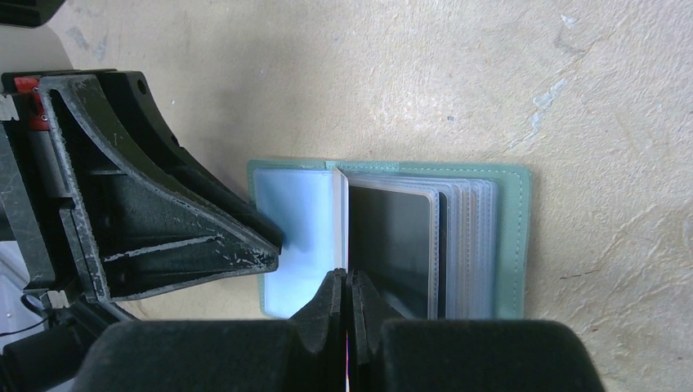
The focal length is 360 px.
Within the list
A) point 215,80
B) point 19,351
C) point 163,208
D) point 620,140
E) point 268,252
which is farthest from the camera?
point 19,351

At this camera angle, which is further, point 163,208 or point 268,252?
point 268,252

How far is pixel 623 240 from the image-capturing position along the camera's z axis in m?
0.13

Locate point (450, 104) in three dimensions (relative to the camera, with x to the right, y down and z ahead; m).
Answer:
(0.042, -0.041, 0.152)

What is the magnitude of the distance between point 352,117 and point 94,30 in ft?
0.89

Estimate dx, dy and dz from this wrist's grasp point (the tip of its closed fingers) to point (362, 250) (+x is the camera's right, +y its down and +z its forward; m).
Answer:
(0.007, -0.013, 0.015)

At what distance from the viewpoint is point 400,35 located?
0.16m

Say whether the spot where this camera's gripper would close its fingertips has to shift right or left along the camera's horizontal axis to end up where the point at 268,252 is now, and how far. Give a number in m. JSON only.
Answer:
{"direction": "left", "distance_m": 0.042}

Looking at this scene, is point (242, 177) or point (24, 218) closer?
point (24, 218)

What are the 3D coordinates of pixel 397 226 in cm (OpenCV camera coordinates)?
(1.9, 1.1, 14.7)

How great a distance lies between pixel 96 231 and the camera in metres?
0.15

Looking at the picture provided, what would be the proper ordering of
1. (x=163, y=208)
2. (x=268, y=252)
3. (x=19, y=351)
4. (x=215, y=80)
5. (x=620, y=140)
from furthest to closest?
(x=19, y=351) > (x=215, y=80) > (x=268, y=252) > (x=163, y=208) > (x=620, y=140)

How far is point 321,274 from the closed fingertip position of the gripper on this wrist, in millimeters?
54

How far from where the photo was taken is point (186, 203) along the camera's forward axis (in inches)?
6.39

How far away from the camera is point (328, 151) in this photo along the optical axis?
190 mm

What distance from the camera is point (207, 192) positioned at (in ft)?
0.61

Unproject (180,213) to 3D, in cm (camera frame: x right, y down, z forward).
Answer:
(-8.2, 0.6, 16.7)

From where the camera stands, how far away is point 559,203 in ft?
0.45

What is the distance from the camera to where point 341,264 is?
0.17 meters

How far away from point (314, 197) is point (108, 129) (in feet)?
0.32

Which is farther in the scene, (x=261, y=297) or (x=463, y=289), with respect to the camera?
(x=261, y=297)

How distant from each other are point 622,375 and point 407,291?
3.43 inches

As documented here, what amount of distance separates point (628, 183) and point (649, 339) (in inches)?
2.29

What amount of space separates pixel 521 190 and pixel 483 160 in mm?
20

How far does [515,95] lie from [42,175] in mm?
194

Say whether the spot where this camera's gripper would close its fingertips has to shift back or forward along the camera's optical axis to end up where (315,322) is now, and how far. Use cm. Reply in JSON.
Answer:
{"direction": "back", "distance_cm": 6.0}

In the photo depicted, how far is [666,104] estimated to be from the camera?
11.5cm
